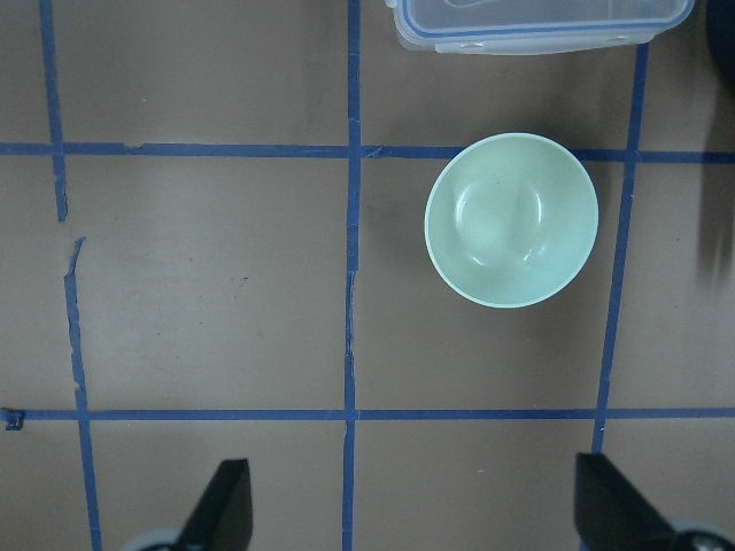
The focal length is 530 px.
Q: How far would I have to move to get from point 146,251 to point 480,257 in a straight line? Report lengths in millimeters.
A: ~291mm.
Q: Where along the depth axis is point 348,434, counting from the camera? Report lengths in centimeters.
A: ~50.6cm.
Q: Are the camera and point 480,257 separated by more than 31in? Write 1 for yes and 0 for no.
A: 0
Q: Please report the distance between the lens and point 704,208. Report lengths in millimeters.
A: ~472mm.
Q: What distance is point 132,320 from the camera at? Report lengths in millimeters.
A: ~477mm.
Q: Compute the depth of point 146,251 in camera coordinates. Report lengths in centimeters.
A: ~46.5cm.
